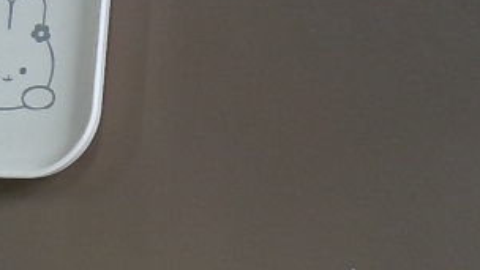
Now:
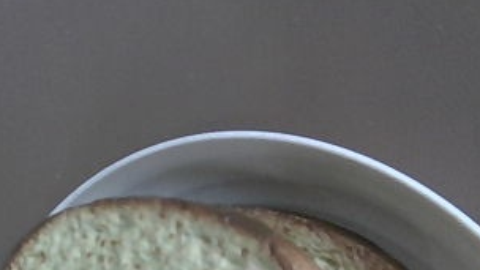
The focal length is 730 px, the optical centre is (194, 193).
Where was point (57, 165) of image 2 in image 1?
out of view
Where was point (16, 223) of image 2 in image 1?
out of view
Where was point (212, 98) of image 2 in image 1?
out of view
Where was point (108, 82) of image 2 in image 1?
out of view
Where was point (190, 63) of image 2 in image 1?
out of view
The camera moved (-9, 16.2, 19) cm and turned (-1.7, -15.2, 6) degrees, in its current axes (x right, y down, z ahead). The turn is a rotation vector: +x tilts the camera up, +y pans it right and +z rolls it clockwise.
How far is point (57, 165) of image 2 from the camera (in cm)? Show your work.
Match in image 1: out of view, so can't triangulate
Depth by eye ~ 27.2 cm
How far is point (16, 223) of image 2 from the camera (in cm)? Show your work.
Match in image 1: out of view, so can't triangulate
Depth by eye ~ 28.3 cm
